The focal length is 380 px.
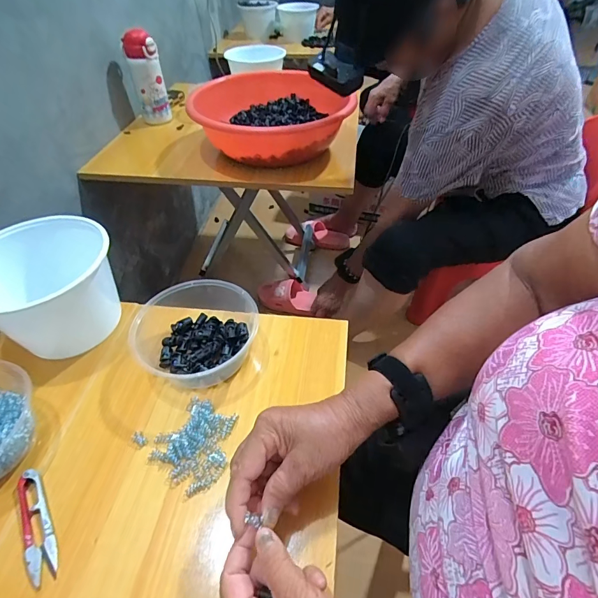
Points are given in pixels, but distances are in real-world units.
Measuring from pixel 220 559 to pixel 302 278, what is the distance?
91.6 cm

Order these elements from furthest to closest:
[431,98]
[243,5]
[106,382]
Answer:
[243,5] > [431,98] > [106,382]

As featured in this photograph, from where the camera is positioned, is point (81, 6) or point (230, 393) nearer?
point (230, 393)

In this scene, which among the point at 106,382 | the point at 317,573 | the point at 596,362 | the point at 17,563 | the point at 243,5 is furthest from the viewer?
the point at 243,5

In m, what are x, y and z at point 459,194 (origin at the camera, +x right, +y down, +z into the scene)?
(0.340, -0.220, 0.796)

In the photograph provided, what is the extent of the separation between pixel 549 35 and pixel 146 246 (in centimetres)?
102.8

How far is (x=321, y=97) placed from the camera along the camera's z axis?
34.90 inches

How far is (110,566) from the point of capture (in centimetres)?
32.6

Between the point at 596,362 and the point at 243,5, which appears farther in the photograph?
the point at 243,5

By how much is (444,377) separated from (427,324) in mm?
49

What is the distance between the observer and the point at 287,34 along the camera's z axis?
60.78 inches

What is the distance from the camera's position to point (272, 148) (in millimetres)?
724

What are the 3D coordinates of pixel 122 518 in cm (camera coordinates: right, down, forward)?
(-16.4, 20.4, 35.1)

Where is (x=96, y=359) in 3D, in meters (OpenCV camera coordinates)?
(-0.252, 0.075, 0.469)

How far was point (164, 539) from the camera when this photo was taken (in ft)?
1.108

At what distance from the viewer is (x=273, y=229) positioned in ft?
4.925

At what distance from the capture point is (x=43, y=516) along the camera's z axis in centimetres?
34.7

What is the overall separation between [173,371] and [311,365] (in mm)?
165

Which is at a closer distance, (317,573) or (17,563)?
(317,573)

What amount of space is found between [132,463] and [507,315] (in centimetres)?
38.2

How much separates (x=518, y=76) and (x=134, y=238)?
3.116ft

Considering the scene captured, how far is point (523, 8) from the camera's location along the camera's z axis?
60.0 cm

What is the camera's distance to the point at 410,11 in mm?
582
